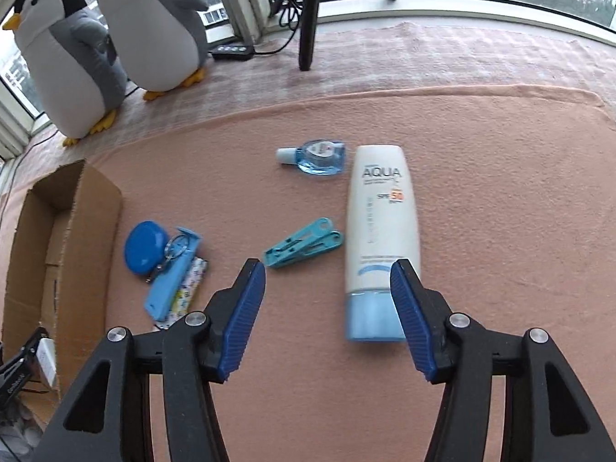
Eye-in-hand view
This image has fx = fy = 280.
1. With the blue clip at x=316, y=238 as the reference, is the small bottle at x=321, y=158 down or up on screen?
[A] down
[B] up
B
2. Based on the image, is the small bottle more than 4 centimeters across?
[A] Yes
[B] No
B
